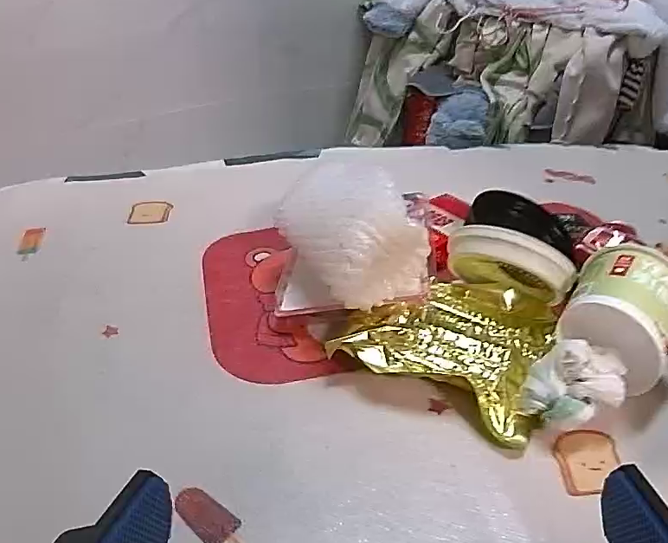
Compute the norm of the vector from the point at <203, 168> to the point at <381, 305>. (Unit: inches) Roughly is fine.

approx. 13 inches

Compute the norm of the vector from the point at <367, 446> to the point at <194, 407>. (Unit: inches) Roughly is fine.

approx. 4 inches

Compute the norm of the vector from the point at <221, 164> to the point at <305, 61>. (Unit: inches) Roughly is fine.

approx. 29 inches

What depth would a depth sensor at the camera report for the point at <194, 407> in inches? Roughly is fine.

approx. 11 inches

